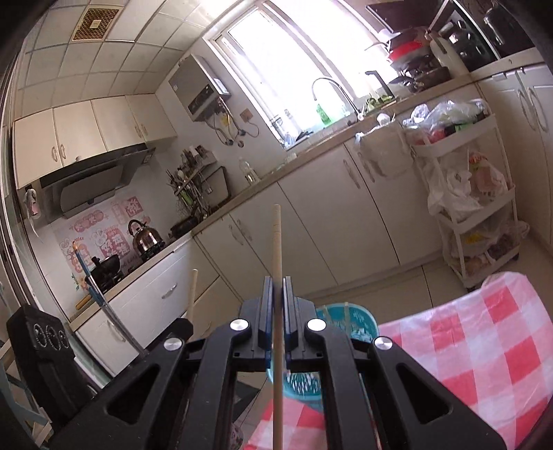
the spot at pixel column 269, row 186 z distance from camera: 1.04 m
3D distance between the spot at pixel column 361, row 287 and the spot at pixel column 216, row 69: 1.94 m
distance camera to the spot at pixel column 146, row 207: 1.68 m
